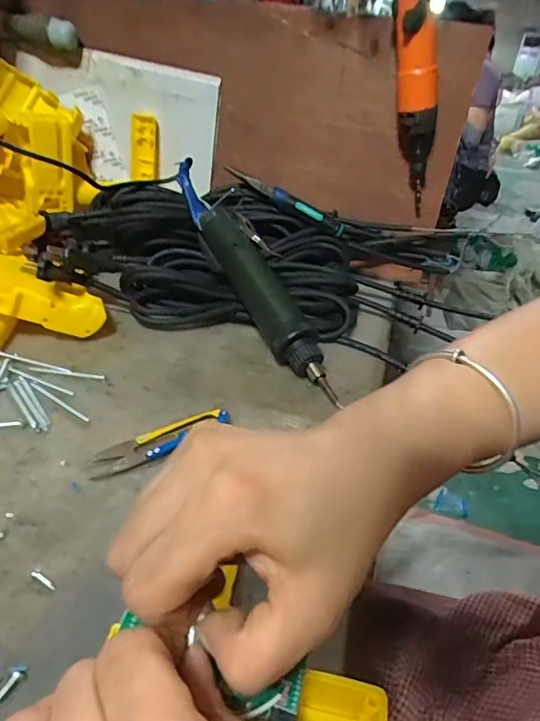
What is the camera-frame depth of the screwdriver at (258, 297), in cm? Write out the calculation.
Opposite edges: (187, 158), (337, 408)
Physical size across the view: about 27.9 cm
Apparent size = sqrt((337 - 187)^2 + (408 - 158)^2) = 292 px
Focal length: about 500 px
Distance = focal length * physical size / apparent size = 500 * 27.9 / 292 = 47.8 cm
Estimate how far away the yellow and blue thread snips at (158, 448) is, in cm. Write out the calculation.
Opposite edges: (87, 471), (231, 416)
Physical size across the view: about 10.5 cm
Apparent size = sqrt((231 - 87)^2 + (471 - 416)^2) = 154 px
Distance = focal length * physical size / apparent size = 500 * 10.5 / 154 = 34.1 cm
